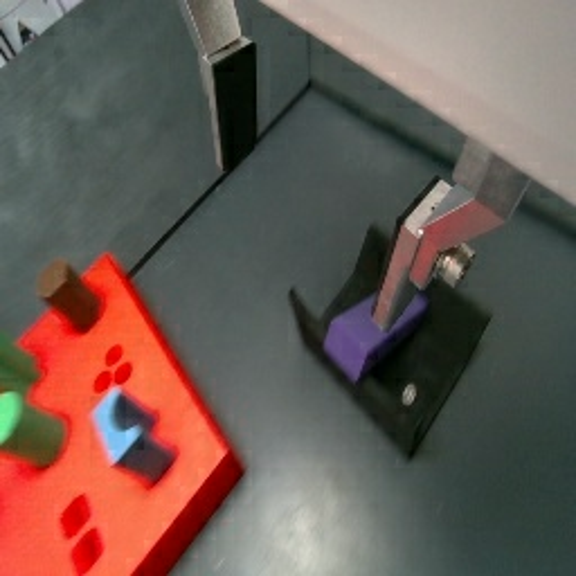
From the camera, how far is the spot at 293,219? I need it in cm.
The depth is 41.1 centimetres.
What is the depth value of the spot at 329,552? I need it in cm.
26.9 centimetres from the camera.
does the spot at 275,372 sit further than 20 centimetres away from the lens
Yes
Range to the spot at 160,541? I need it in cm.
25.5 centimetres.
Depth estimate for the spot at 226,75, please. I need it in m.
Its depth is about 0.141 metres.
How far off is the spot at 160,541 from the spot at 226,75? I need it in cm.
It comes to 24.1 centimetres.
